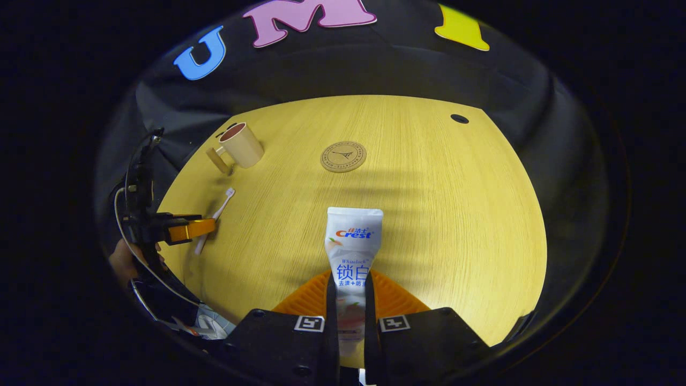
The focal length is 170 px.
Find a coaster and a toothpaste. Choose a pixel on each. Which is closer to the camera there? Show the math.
Coaster: pixel (344, 156), depth ≈ 34.0 cm
Toothpaste: pixel (353, 249), depth ≈ 13.3 cm
Comparison: 13.3 < 34.0
Answer: toothpaste
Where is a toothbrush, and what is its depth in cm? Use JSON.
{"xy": [229, 193], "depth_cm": 33.8}
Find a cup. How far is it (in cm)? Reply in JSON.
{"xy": [241, 145], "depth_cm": 32.9}
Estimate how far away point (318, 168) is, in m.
0.337
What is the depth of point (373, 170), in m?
0.310
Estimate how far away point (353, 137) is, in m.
0.375
